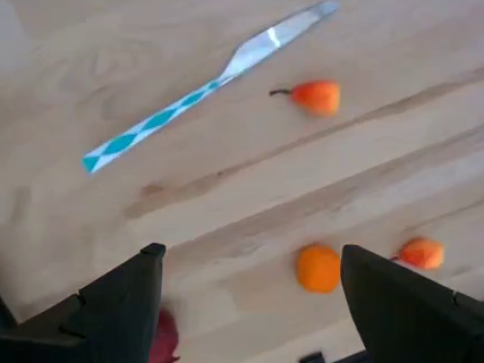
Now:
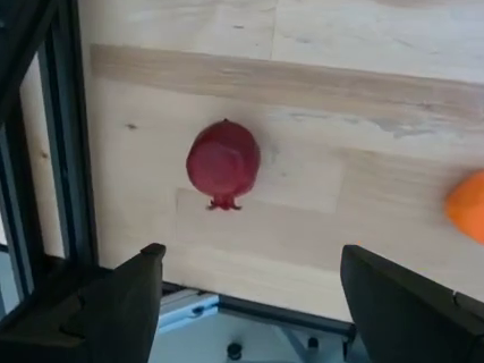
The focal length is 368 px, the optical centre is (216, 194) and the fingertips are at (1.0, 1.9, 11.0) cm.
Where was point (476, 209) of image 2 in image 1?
[314, 271]
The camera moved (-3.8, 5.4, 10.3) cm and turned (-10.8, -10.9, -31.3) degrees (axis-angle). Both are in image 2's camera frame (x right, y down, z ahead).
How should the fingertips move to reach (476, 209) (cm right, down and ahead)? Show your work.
Match in image 1: (314, 271)
Lens distortion: small
Corrected for the turn = (314, 271) rotated by (10.8, 10.9, 31.3) degrees = (347, 265)
Disparity in x = 347 - 476 = -129 px
Pixels from centre = 347 - 216 = 131 px
Depth = (focal length × move right - pixels from centre × move ahead) / disparity = (368 × (-3.8) - 131 × 10.3) / (-129) = (-1398.4 - 1349.3) / (-129) = -2747.7 / (-129) = 21.3 cm
Right of the camera ≈ 15.3 cm
Down from the camera ≈ 0.9 cm
From the fingertips = (right, down, depth) - fingertips = (15.3, 0.9, 21.3) - (1.0, 1.9, 11.0) = (14.3, -1.0, 10.3) cm
Would closing now pinch that exact spot? no
